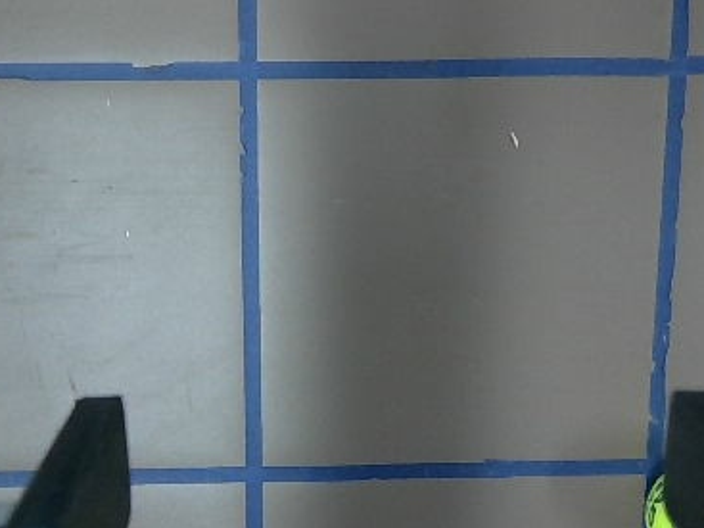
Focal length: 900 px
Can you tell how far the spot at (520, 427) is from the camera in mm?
544 millimeters
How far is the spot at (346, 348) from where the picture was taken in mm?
527 millimeters
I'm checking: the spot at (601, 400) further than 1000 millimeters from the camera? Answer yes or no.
No
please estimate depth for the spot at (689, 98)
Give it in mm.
502 millimeters
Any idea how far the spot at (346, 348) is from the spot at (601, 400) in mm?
155 millimeters
